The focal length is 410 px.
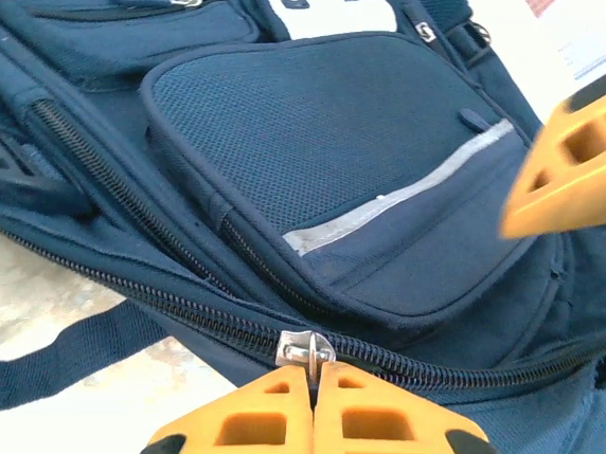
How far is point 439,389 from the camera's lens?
0.391 ft

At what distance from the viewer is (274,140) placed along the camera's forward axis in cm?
16.6

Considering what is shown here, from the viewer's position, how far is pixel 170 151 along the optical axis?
0.144m

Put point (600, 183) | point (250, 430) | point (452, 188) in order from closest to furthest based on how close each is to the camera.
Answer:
point (250, 430) < point (600, 183) < point (452, 188)

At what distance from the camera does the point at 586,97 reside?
11.6cm

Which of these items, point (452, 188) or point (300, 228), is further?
point (452, 188)

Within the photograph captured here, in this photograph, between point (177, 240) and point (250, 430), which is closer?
point (250, 430)

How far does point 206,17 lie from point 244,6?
31 millimetres

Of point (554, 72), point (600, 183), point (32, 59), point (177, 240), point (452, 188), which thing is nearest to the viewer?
point (600, 183)

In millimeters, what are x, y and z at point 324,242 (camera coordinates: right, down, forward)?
(8, 6, 148)

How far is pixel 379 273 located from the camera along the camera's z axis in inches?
6.05

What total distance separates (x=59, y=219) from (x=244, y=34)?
0.155 metres

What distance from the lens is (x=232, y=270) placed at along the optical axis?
0.135m

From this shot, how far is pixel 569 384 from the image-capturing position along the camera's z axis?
0.147 m

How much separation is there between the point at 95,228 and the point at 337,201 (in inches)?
3.42

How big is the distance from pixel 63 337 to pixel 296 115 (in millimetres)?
154

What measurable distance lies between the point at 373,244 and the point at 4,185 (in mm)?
129

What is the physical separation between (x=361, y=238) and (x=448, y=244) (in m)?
0.046

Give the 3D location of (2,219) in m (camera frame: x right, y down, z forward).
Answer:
(-0.100, -0.002, 0.137)

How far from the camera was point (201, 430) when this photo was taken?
0.213ft

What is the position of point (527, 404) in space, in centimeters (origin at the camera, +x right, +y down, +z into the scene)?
(7.6, 6.1, 13.8)

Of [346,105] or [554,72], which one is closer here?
[346,105]

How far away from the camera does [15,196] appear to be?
5.42 inches
